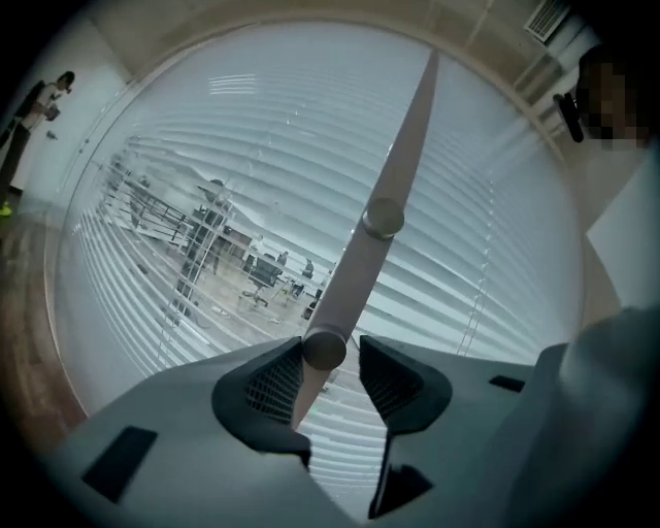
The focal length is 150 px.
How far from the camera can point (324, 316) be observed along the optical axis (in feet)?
0.34

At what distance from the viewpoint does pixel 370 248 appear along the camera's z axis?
0.351ft

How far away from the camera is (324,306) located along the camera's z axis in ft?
0.34

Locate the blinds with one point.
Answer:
(495, 206)

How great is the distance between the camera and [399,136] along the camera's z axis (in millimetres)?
113

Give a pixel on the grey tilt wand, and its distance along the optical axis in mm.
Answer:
(382,217), 103 mm

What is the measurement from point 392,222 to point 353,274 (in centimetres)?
4.6

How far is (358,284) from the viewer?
0.10 metres

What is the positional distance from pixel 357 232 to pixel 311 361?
0.09m

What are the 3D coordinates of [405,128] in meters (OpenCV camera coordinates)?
(0.073, -0.132, 0.115)

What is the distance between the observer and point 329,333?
0.09 metres

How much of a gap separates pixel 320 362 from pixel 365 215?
0.10 meters

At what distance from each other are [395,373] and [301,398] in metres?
0.09

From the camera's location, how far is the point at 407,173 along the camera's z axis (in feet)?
0.36

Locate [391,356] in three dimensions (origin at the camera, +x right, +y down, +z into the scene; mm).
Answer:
(29, 46, 67)

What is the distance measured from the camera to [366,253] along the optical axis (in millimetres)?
107
